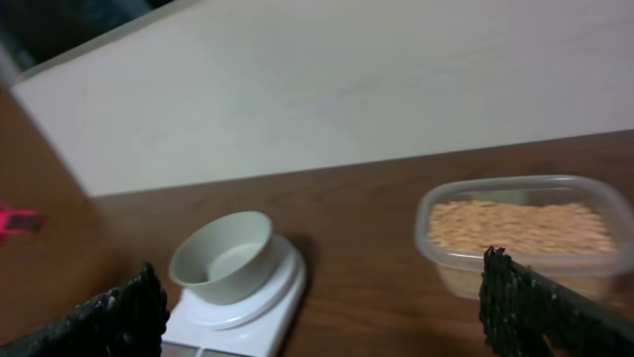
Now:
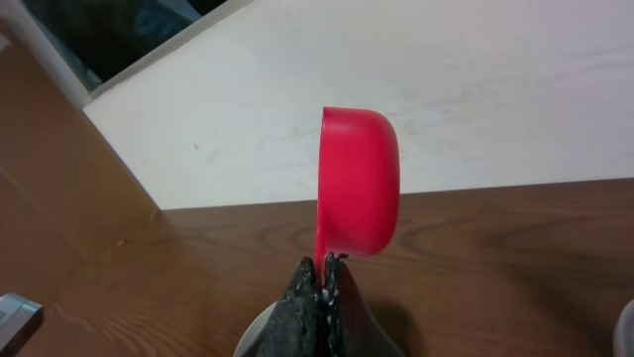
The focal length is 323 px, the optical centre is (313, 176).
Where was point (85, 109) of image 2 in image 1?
[16, 88]
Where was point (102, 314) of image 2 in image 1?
[24, 282]
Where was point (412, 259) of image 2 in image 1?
[318, 209]
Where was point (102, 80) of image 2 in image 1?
[37, 61]
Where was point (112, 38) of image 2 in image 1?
[54, 20]
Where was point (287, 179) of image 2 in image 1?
[222, 160]
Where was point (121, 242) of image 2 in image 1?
[43, 225]
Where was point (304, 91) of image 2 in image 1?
[240, 80]
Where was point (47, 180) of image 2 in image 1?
out of view
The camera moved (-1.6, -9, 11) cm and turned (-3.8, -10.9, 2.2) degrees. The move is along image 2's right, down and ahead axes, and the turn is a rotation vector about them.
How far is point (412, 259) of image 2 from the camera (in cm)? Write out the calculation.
In image 1: (318, 209)
Lens distortion: small
With the camera's turn undone = (318, 209) rotated by (3.8, 10.9, -2.2) degrees = (381, 186)
Disparity in y = 186 − 259 = -73 px
Pixels from centre = 186 − 176 = 10 px
Depth = (focal length × move down − pixels from centre × move ahead) / disparity = (323 × (-9) − 10 × 11) / (-73) = (-2907 − 110) / (-73) = -3017 / (-73) = 41.3 cm
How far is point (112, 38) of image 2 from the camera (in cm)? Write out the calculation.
In image 1: (54, 20)
Lens distortion: small
With the camera's turn undone = (54, 20) rotated by (3.8, 10.9, -2.2) degrees = (131, 22)
Disparity in x = 131 − 112 = 19 px
Pixels from centre = 131 − 313 = -182 px
Depth = (focal length × move right − pixels from centre × move ahead) / disparity = (323 × (-1.6) − (-182) × 11) / 19 = (-516.8 − (-2002)) / 19 = 1485.2 / 19 = 78.2 cm
